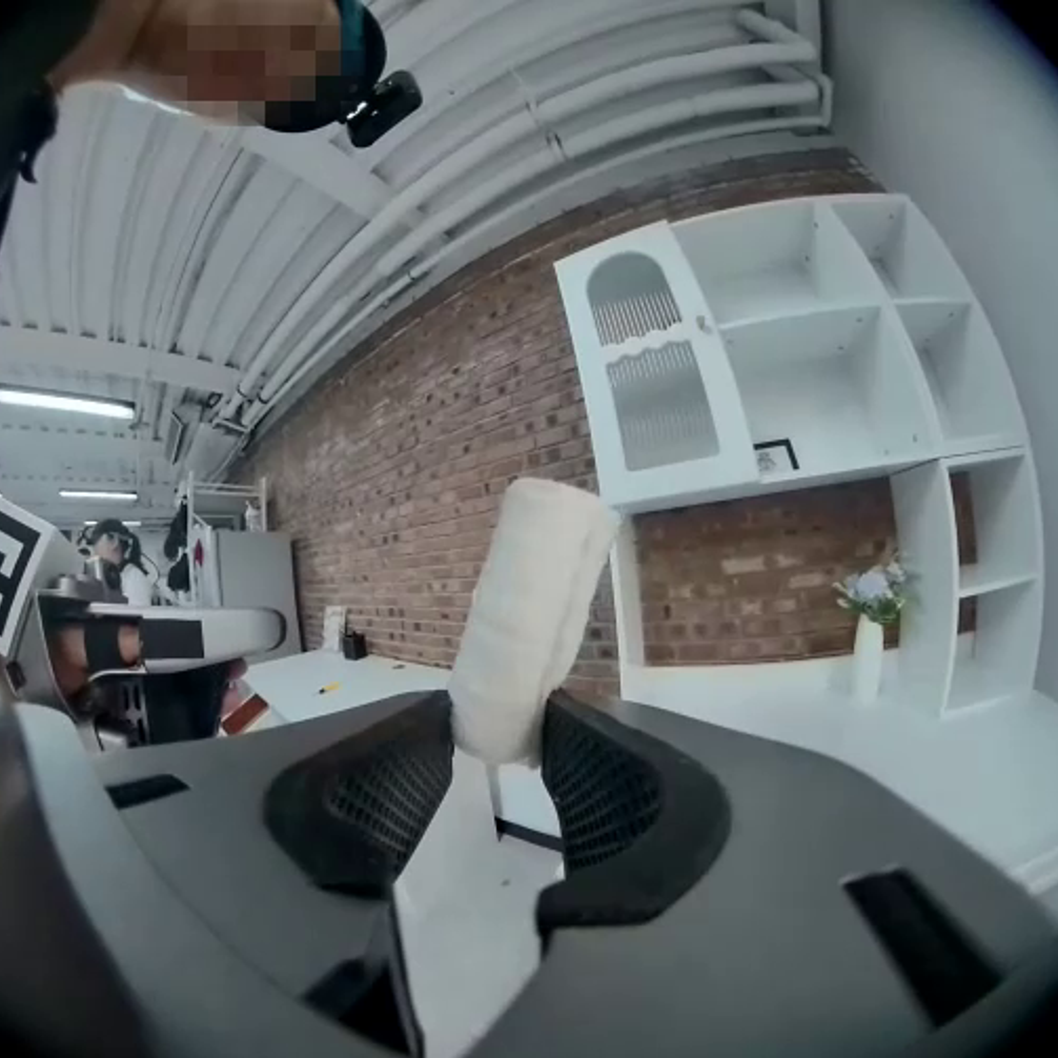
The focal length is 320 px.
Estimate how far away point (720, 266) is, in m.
0.605
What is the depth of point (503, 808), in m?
1.053
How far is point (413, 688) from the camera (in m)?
1.060
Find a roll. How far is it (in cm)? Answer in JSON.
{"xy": [531, 592], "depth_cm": 9.7}
